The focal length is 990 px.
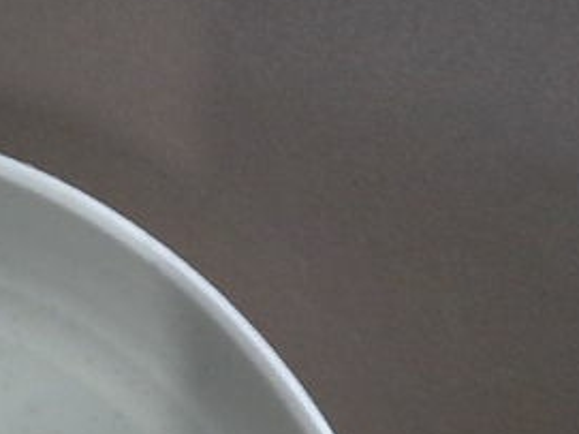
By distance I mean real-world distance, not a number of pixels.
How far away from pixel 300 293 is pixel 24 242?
1.75 inches

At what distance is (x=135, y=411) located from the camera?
6.16 inches

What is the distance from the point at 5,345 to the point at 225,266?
3.8 centimetres

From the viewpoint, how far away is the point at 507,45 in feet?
0.53

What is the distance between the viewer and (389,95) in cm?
16.4

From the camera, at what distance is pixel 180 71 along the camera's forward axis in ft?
0.55

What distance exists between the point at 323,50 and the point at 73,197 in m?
0.05

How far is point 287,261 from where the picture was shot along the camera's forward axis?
0.16 meters

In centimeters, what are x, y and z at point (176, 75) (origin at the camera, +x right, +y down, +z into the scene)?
(-1.9, -2.3, 16.8)

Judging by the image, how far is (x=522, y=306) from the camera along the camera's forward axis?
0.16 m

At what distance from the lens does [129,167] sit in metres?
0.17

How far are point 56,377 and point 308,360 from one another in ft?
0.13

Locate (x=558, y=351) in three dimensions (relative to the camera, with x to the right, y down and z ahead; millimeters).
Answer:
(43, 22, 157)

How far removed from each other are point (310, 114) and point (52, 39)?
4.6cm

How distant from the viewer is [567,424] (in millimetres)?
156

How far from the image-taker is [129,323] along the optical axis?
15.4cm

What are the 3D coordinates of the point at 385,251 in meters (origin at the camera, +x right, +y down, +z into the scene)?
(0.016, 0.006, 0.162)
